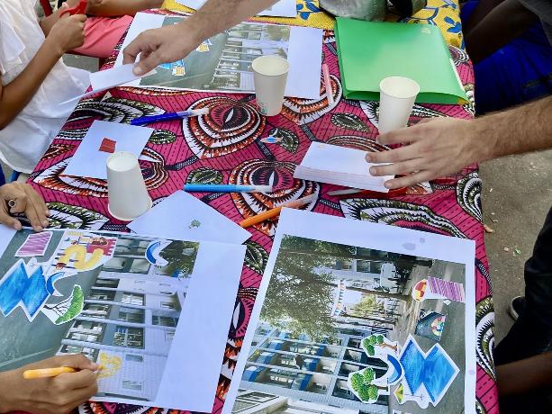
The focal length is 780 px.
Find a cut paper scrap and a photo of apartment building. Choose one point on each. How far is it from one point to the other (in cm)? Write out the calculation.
Cut paper scrap: pixel (188, 221), depth ≈ 116.1 cm
Photo of apartment building: pixel (129, 320), depth ≈ 103.7 cm
Difference in the image plane ≈ 15.4 cm
Depth difference = 116.1 − 103.7 = 12.4 cm
Distance = √(difference in the image plane² + depth difference²) = √(15.4² + 12.4²) = 19.8 cm
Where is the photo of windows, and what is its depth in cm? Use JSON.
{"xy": [102, 315], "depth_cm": 104.3}
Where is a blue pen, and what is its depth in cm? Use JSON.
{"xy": [226, 188], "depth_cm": 120.3}
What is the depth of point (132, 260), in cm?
110.3
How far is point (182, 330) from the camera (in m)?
1.03
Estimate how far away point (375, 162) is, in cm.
116.1
